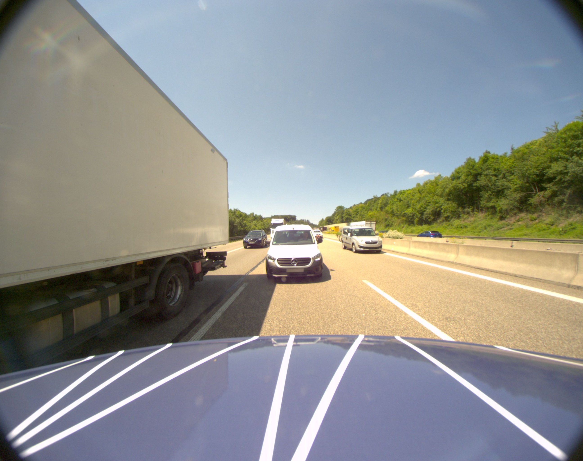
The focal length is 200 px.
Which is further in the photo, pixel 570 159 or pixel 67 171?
pixel 570 159

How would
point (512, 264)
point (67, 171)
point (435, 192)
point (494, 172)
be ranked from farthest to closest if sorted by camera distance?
point (435, 192) > point (494, 172) > point (512, 264) > point (67, 171)

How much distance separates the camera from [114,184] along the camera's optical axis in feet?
8.31

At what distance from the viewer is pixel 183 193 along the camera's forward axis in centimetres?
410

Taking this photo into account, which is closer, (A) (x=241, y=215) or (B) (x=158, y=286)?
(B) (x=158, y=286)

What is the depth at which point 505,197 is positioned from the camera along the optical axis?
1317 inches

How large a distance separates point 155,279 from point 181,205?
1473 millimetres

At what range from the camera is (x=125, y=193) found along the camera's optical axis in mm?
2700

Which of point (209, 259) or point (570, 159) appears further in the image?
point (570, 159)

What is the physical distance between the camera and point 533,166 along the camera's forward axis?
102ft

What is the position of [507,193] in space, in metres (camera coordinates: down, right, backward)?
(-6.45, 34.89, -33.18)

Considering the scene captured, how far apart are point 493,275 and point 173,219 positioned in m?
9.40

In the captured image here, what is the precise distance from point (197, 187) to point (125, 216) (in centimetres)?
220

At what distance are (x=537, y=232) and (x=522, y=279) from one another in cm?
3309

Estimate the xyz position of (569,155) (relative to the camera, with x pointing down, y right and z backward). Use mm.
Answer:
(-10235, 36924, -27260)

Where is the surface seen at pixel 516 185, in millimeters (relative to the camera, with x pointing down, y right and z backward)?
(-7696, 36494, -33438)

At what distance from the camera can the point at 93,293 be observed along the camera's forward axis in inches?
119

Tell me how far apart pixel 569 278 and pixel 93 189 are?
30.9 ft

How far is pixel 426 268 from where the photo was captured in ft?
27.8

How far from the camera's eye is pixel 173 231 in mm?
3733

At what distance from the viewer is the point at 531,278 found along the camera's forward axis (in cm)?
567

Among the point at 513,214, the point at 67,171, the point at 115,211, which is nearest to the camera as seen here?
the point at 67,171

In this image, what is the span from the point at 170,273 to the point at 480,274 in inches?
372
